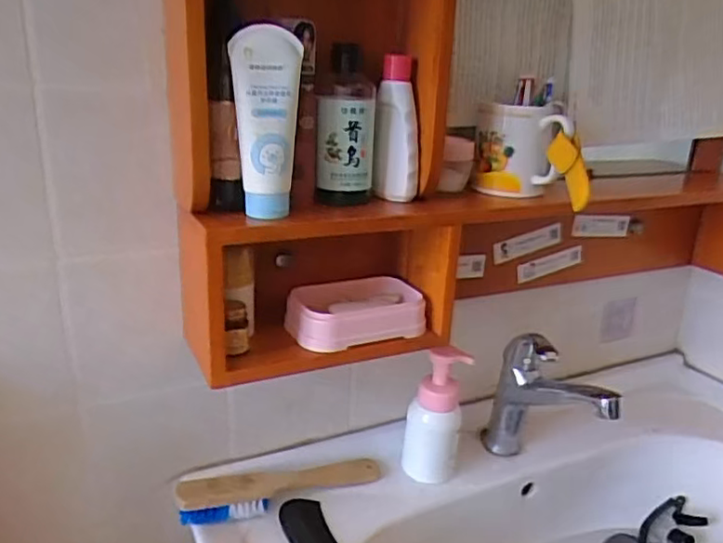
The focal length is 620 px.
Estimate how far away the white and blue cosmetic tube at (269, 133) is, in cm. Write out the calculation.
Edge pixels: (264, 23), (264, 220)
Physical span ≈ 16.5 cm
Apparent span = 220 - 23 = 197 px
Distance = focal length * physical span / apparent span = 620 * 16.5 / 197 = 51.9 cm
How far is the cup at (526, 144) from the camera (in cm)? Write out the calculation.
Edge pixels: (523, 76), (523, 198)
Physical span ≈ 13.0 cm
Apparent span = 198 - 76 = 122 px
Distance = focal length * physical span / apparent span = 620 * 13.0 / 122 = 66.1 cm
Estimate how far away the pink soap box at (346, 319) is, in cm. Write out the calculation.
Edge pixels: (283, 323), (425, 305)
Physical span ≈ 14.5 cm
Apparent span = sqrt((425 - 283)^2 + (323 - 305)^2) = 143 px
Distance = focal length * physical span / apparent span = 620 * 14.5 / 143 = 62.9 cm
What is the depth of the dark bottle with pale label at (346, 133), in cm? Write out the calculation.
Edge pixels: (348, 42), (344, 205)
Physical span ≈ 15.4 cm
Apparent span = sqrt((348 - 344)^2 + (205 - 42)^2) = 163 px
Distance = focal length * physical span / apparent span = 620 * 15.4 / 163 = 58.6 cm
